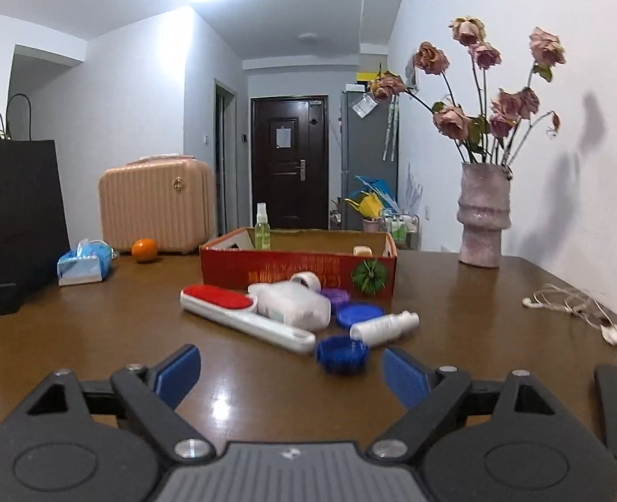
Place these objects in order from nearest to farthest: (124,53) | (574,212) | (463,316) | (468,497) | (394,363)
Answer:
(468,497), (394,363), (463,316), (574,212), (124,53)

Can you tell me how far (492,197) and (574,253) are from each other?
23.6 cm

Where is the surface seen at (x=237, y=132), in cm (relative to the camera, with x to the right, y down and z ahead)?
(-96.5, -165.8, 440.8)

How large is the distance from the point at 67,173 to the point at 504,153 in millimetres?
3900

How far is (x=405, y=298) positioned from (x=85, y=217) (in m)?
3.608

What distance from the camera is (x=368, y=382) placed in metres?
0.305

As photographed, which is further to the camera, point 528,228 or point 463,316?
point 528,228

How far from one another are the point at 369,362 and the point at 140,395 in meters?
0.301

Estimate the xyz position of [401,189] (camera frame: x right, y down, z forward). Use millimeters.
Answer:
(840, -560, 2923)

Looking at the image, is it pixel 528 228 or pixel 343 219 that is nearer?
pixel 528 228

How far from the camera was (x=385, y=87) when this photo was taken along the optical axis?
0.594m

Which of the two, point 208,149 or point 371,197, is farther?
point 208,149

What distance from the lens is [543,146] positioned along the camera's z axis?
2.264ft

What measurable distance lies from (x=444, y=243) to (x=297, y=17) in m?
2.938

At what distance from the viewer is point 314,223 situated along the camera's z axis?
5.079 metres

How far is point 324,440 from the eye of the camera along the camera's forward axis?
0.227 meters

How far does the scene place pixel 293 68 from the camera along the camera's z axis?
4501mm

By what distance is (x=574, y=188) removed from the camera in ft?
1.874

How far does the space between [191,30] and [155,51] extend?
0.401 meters

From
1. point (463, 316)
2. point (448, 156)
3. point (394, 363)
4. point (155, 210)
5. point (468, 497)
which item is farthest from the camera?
point (448, 156)

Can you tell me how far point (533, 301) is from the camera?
48.9cm

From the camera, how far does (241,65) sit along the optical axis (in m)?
4.306

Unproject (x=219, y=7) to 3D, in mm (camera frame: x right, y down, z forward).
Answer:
(-851, -2453, 2635)
